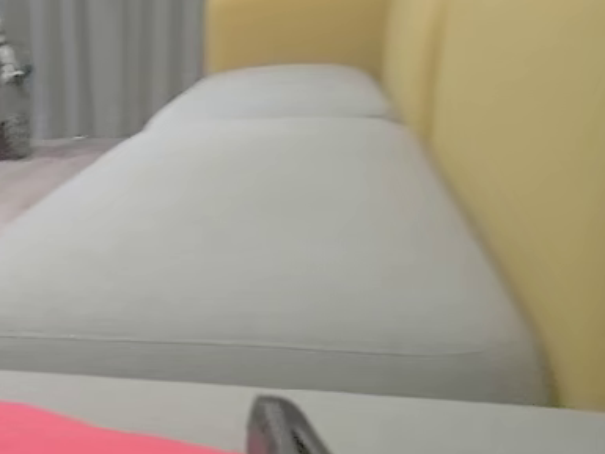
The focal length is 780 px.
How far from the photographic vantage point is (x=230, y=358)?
0.602 meters

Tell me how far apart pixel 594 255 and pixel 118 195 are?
52.3 centimetres

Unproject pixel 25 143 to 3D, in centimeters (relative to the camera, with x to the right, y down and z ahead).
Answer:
(-118.6, -38.5, 332.8)

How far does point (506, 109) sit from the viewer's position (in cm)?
97.2

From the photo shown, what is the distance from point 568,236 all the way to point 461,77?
2.216 feet

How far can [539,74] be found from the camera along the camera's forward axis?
2.758 feet

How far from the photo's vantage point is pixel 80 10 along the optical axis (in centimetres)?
365.9

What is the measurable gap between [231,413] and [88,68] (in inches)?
139.95

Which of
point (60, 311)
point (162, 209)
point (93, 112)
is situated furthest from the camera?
point (93, 112)

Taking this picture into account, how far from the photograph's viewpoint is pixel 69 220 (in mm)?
842

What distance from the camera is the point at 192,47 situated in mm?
3709

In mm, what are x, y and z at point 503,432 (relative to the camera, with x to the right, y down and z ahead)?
(97, 102, 410)

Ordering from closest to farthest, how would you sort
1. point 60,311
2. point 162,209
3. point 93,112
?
point 60,311 < point 162,209 < point 93,112

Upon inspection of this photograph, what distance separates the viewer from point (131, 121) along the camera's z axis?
12.417 ft

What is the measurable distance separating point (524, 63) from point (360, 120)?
2.319ft

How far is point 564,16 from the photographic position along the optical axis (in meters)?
0.792

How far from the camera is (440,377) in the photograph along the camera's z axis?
0.608 m

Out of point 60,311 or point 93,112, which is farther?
point 93,112

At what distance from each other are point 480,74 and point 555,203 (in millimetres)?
464

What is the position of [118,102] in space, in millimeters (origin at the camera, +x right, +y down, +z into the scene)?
(-865, -600, 3761)

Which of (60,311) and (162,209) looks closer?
(60,311)

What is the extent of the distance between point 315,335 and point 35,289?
0.247 m
